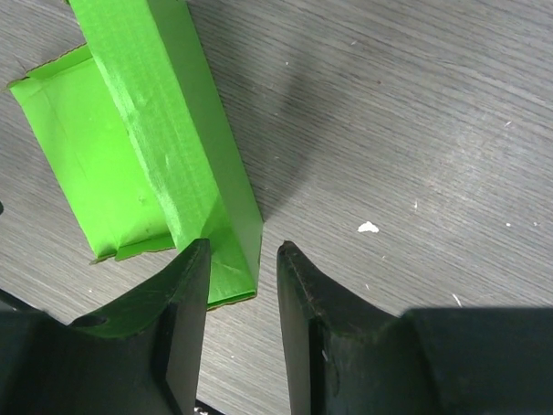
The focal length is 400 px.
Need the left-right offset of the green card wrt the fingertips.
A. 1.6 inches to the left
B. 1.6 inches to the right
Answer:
A
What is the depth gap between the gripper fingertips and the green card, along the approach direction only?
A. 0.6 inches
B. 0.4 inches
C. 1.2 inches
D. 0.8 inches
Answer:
C
